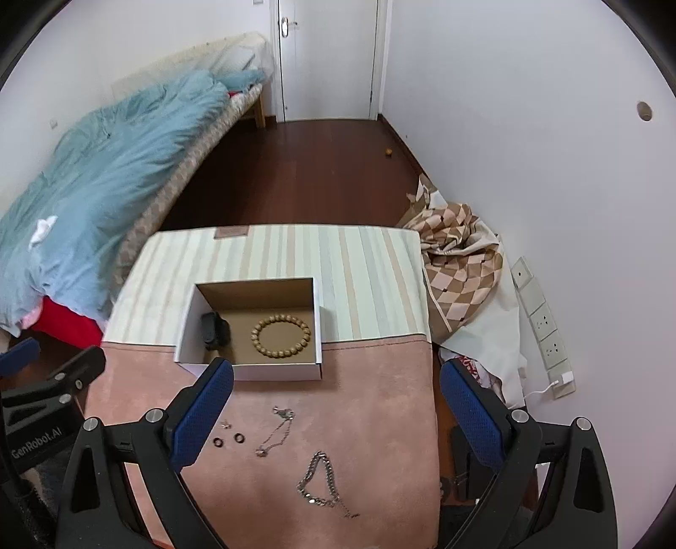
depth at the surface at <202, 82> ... 101 cm
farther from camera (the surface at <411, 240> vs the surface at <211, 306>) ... the surface at <411, 240>
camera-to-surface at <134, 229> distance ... 51 cm
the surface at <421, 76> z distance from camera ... 109 cm
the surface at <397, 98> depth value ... 154 cm
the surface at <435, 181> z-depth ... 124 cm
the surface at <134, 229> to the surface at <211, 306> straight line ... 39 cm
